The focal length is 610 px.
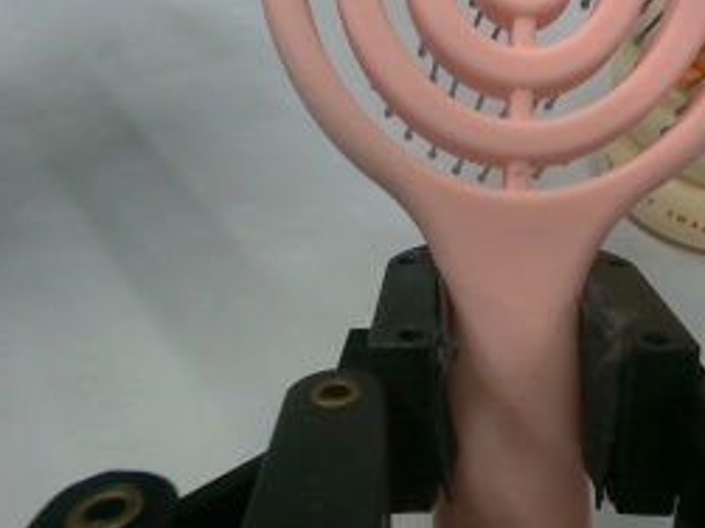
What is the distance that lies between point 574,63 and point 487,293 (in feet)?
0.09

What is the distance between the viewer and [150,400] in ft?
0.71

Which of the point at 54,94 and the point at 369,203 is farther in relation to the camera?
the point at 54,94

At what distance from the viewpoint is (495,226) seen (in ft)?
0.23

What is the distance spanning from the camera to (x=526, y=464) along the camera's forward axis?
7.2 cm

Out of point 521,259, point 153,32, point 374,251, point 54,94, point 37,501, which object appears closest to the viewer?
point 521,259

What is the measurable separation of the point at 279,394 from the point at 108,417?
0.06m

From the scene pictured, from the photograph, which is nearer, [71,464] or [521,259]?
[521,259]

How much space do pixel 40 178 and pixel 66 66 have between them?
9.0 cm

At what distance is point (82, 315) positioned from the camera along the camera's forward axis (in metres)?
0.24

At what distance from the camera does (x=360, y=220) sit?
0.845 feet

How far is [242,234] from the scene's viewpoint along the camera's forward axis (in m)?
0.26

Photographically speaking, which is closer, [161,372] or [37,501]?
[37,501]

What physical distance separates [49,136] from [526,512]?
1.001 feet

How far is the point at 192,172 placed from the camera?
0.29 m

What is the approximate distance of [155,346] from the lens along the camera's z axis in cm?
22.9

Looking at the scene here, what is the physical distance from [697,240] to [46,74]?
0.33 meters

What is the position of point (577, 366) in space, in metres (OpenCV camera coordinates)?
(0.028, 0.013, 0.073)

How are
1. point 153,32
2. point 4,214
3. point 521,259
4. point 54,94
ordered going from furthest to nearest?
point 153,32
point 54,94
point 4,214
point 521,259

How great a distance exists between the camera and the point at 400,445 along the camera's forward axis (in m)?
0.07

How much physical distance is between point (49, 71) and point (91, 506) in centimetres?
34.1

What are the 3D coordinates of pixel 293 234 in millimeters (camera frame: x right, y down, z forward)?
(-23, -12, 256)

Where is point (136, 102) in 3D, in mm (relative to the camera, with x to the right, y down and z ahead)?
(-106, -81, 324)
